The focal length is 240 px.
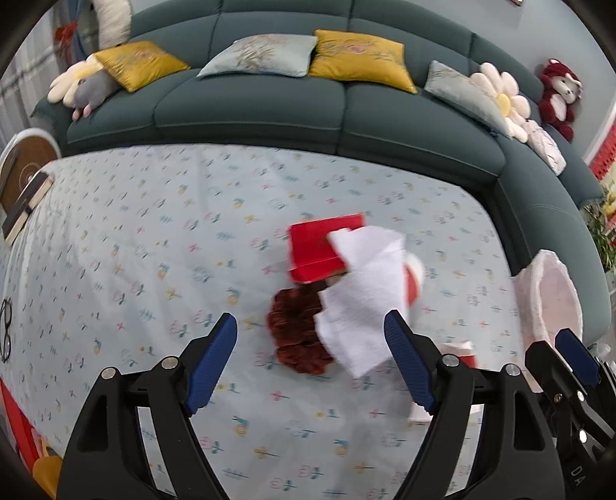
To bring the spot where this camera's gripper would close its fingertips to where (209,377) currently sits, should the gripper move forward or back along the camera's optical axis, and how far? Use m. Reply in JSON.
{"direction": "back", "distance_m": 0.055}

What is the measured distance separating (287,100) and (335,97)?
16.2cm

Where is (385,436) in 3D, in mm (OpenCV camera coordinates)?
(75, 183, 171)

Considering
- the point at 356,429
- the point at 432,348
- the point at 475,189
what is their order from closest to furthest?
the point at 432,348 < the point at 356,429 < the point at 475,189

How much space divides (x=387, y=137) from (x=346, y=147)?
0.475 ft

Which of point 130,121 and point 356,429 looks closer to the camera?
point 356,429

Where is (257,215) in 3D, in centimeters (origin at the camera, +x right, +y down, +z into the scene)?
(-6.6, -4.5, 29.9)

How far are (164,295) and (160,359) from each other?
7.2 cm

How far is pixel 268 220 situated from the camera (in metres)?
0.296

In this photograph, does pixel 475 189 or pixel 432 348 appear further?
pixel 475 189

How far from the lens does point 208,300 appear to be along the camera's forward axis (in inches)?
9.10

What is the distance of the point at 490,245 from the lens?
1.033 feet

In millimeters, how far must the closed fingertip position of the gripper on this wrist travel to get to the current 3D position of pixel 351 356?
81

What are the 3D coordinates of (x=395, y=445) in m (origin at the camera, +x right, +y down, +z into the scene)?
(0.087, 0.196, 0.164)

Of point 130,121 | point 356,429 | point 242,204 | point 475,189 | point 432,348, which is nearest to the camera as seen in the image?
point 432,348

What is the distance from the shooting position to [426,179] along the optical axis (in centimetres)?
38.4

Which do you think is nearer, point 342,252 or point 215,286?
point 342,252

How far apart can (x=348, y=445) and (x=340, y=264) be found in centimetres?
18.1

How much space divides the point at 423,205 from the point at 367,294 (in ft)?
0.745

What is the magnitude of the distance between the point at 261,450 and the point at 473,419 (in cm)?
23.9

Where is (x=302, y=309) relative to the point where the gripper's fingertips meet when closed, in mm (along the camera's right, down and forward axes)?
(-5, 20, 81)

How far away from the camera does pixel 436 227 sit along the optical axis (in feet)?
1.052

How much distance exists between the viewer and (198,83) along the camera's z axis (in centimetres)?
66.1

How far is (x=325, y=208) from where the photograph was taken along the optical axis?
316mm

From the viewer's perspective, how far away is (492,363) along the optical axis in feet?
0.691

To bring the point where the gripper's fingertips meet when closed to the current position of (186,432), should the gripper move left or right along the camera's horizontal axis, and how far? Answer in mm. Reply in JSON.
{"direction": "left", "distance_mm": 33}

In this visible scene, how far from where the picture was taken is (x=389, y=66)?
671 mm
